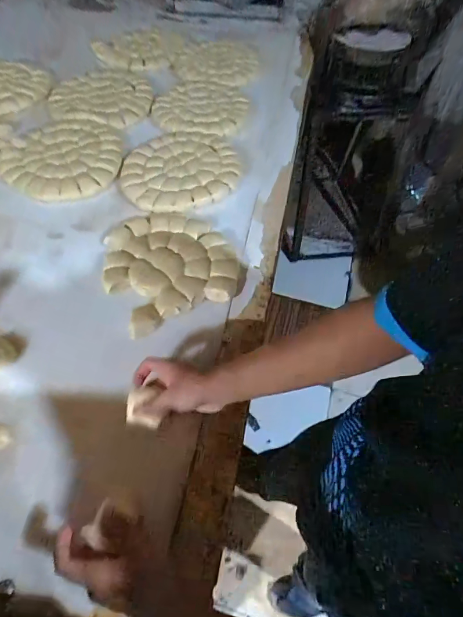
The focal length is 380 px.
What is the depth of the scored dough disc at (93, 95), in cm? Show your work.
Opposite edges: (51, 91), (151, 105)
True span ≈ 27.0 cm
Span in the image = √((151 - 51)² + (105 - 91)²) = 101 px
Distance from the camera = focal length × true span / span in the image = 380 × 27.0 / 101 = 101.6 cm
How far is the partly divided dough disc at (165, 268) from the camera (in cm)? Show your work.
Opposite edges: (105, 291), (227, 240)
True span ≈ 24.6 cm
Span in the image = √((227 - 105)² + (291 - 240)²) = 132 px
Distance from the camera = focal length × true span / span in the image = 380 × 24.6 / 132 = 70.8 cm
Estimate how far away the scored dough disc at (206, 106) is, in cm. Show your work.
Opposite edges: (152, 103), (248, 111)
True span ≈ 25.7 cm
Span in the image = √((248 - 152)² + (111 - 103)²) = 96 px
Distance from the camera = focal length × true span / span in the image = 380 × 25.7 / 96 = 101.7 cm
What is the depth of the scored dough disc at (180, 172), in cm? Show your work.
Opposite edges: (119, 174), (241, 173)
True span ≈ 27.7 cm
Span in the image = √((241 - 119)² + (174 - 173)²) = 122 px
Distance from the camera = focal length × true span / span in the image = 380 × 27.7 / 122 = 86.3 cm
